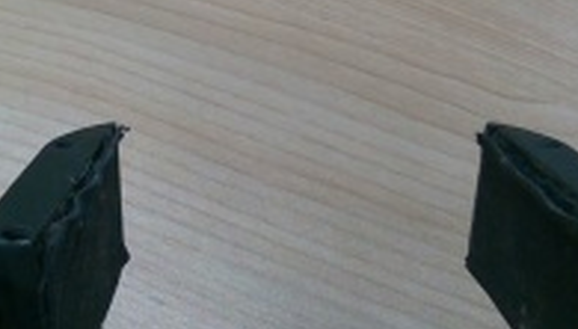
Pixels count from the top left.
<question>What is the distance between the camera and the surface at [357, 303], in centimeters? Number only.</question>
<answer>15.0</answer>
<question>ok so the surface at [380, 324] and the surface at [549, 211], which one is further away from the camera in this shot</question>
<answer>surface at [380, 324]</answer>
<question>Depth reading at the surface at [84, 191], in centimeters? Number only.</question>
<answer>8.2</answer>
